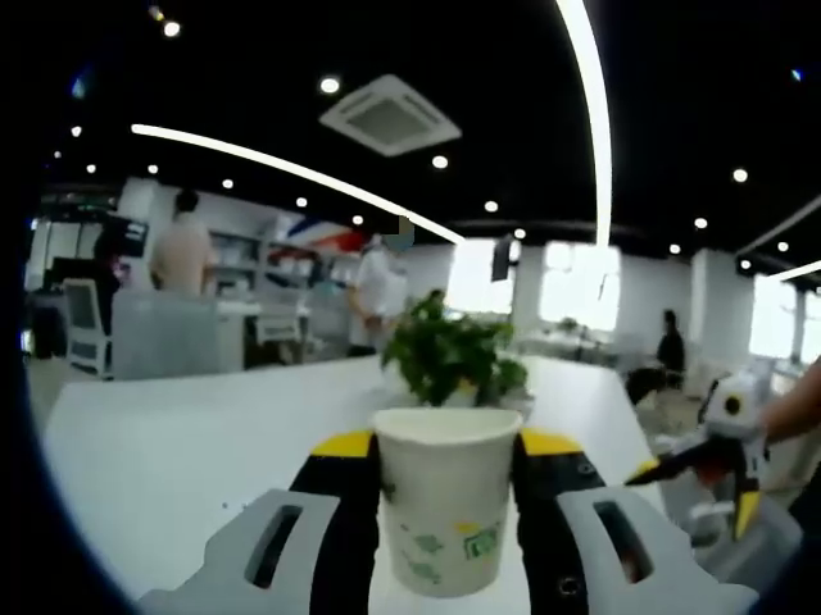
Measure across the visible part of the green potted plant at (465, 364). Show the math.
Physical size ≈ 37.0 cm
Edge pixels: (392, 338), (525, 385)
Size in the image = √((525 - 392)² + (385 - 338)²) = 141 px
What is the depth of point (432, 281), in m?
6.478
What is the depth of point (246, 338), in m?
2.121
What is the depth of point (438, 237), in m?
6.519
